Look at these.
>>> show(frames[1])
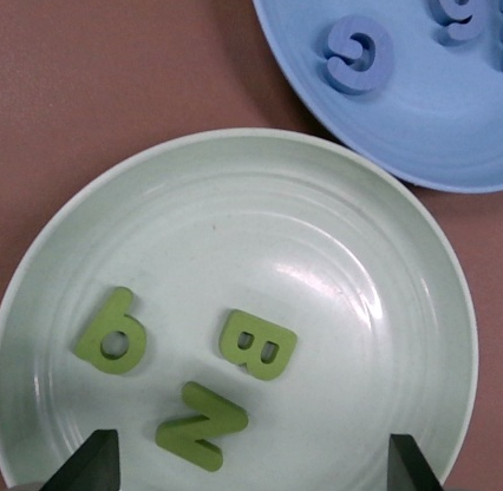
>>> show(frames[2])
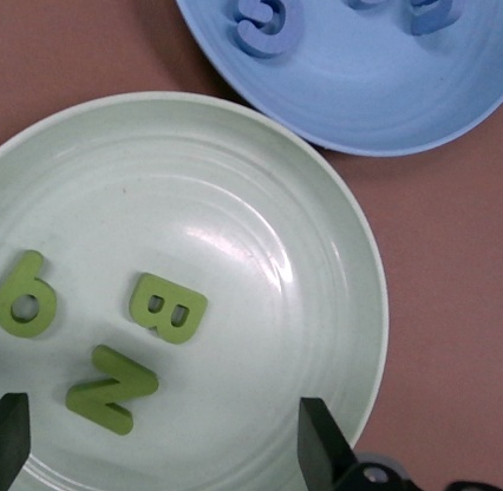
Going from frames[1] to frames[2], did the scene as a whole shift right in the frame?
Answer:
no
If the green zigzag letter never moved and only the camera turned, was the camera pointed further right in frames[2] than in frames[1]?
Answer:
yes
